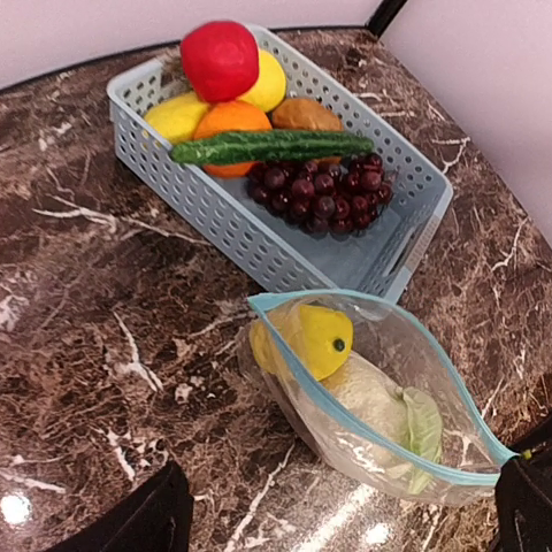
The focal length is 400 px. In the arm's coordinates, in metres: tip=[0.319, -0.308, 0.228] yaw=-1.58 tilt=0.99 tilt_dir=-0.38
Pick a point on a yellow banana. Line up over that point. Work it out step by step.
Yellow banana: at (317, 339)
Spot straight below the gripper: (206, 468)
Offset right in the image ~ 0.035 m
Offset up in the image ~ 0.074 m
Image right, in the arm's axes = (cos(yaw), sin(yaw)) = (cos(-1.58), sin(-1.58)) = (-0.009, -1.000)
Image up, in the arm's axes = (-sin(yaw), cos(yaw)) = (1.000, -0.009)
Move = offset right * image right + offset up * image up = 0.035 * (-0.009, -1.000) + 0.074 * (1.000, -0.009) = (0.074, -0.036) m
Goal = tip + move = (0.319, -0.308) + (0.074, -0.036) = (0.393, -0.344) m
Length of the move = sqrt(0.074**2 + (-0.036)**2) = 0.082 m
Lined up before moving (within 0.02 m)? 0.082 >= 0.02, so no
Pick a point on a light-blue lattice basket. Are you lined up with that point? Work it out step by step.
Light-blue lattice basket: at (225, 219)
Spot straight below the gripper: (206, 468)
Offset right in the image ~ -0.014 m (as if seen from straight overhead; perspective puts the point's pixel right of the landing spot)
Offset up in the image ~ 0.183 m
Image right, in the arm's axes = (cos(yaw), sin(yaw)) = (cos(-1.58), sin(-1.58)) = (-0.009, -1.000)
Image up, in the arm's axes = (-sin(yaw), cos(yaw)) = (1.000, -0.009)
Move = offset right * image right + offset up * image up = -0.014 * (-0.009, -1.000) + 0.183 * (1.000, -0.009) = (0.183, 0.012) m
Goal = tip + move = (0.319, -0.308) + (0.183, 0.012) = (0.502, -0.296) m
Length of the move = sqrt(0.183**2 + 0.012**2) = 0.183 m
Lined up (within 0.02 m)? 0.183 >= 0.02, so no
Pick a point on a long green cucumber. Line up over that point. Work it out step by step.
Long green cucumber: at (270, 146)
Spot straight below the gripper: (206, 468)
Offset right in the image ~ 0.008 m
Offset up in the image ~ 0.241 m
Image right, in the arm's axes = (cos(yaw), sin(yaw)) = (cos(-1.58), sin(-1.58)) = (-0.009, -1.000)
Image up, in the arm's axes = (-sin(yaw), cos(yaw)) = (1.000, -0.009)
Move = offset right * image right + offset up * image up = 0.008 * (-0.009, -1.000) + 0.241 * (1.000, -0.009) = (0.241, -0.010) m
Goal = tip + move = (0.319, -0.308) + (0.241, -0.010) = (0.560, -0.318) m
Length of the move = sqrt(0.241**2 + (-0.010)**2) = 0.241 m
Lined up before moving (within 0.02 m)? 0.241 >= 0.02, so no
